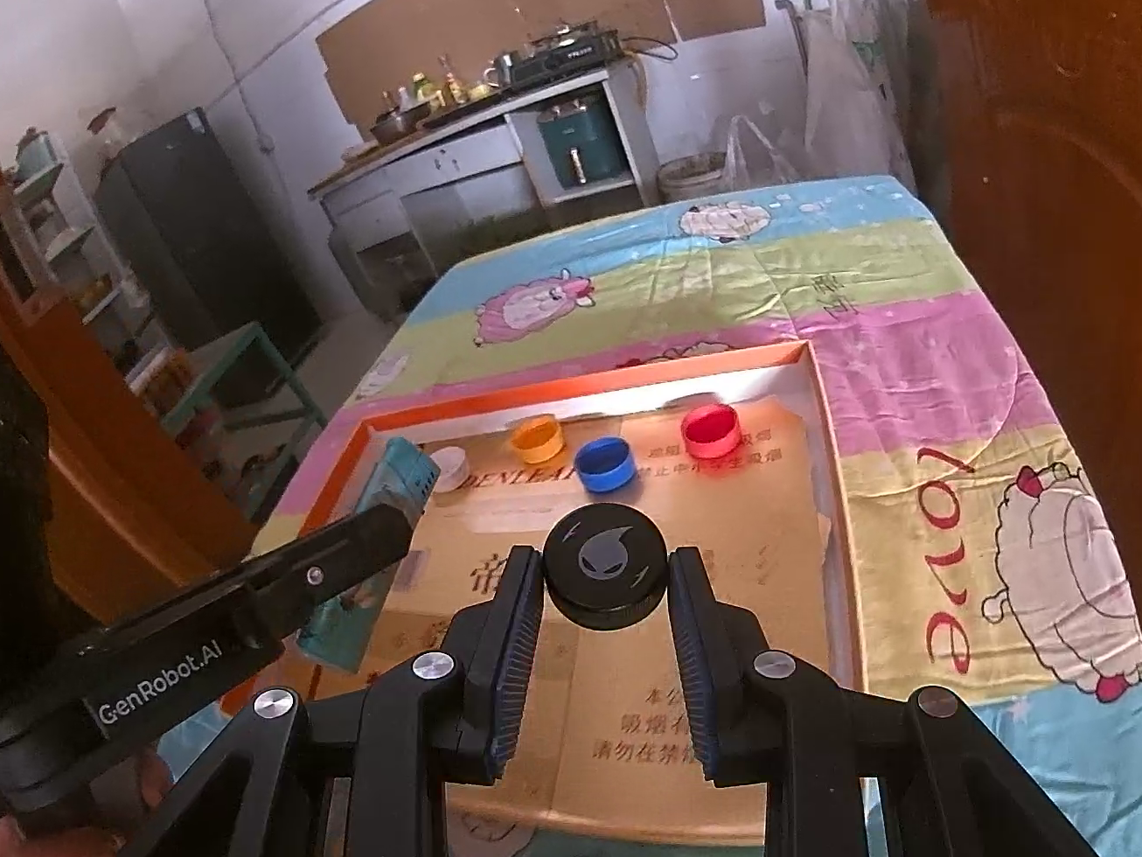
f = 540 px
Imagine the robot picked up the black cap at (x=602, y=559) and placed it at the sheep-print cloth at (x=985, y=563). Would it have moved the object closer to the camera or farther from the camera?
Farther.

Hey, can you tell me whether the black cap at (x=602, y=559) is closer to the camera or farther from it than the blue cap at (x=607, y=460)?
Closer.

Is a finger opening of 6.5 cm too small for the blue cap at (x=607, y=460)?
No.

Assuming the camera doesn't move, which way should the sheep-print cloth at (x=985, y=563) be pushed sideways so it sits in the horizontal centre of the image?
Left.

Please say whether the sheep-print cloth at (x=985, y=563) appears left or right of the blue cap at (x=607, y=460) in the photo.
Right.

